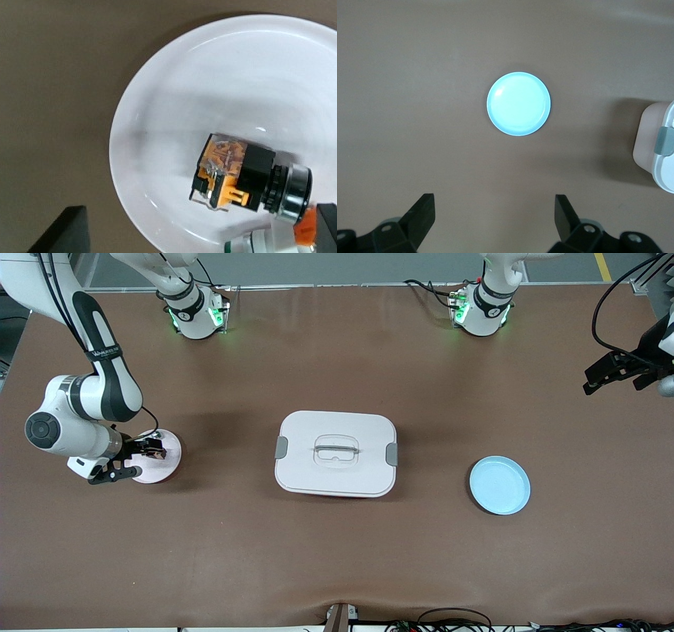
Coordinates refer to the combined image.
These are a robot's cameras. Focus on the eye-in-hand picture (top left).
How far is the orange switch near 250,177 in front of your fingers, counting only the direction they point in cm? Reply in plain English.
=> Close to 5.5 cm.
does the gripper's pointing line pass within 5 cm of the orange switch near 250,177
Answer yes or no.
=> yes
